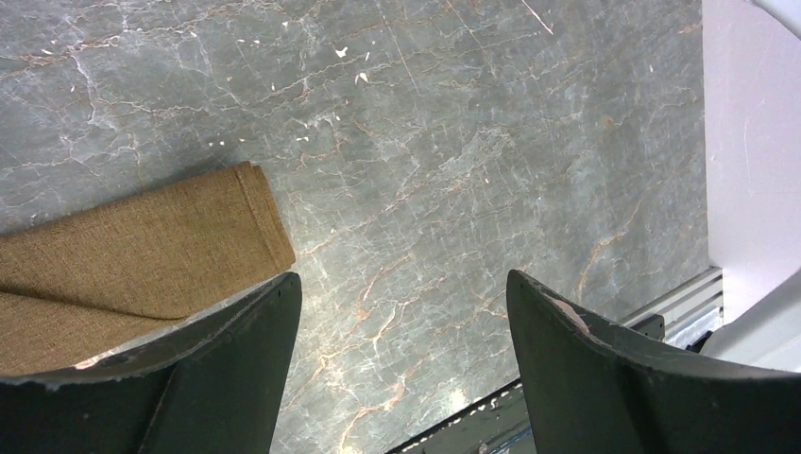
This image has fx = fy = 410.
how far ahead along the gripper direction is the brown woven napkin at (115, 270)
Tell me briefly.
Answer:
About 5.5 centimetres.
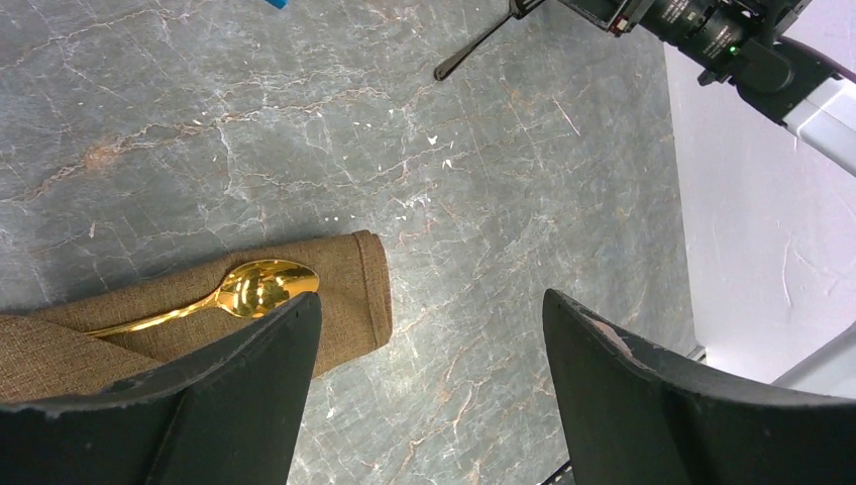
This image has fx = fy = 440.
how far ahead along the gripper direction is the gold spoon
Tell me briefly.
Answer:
About 5.7 centimetres.
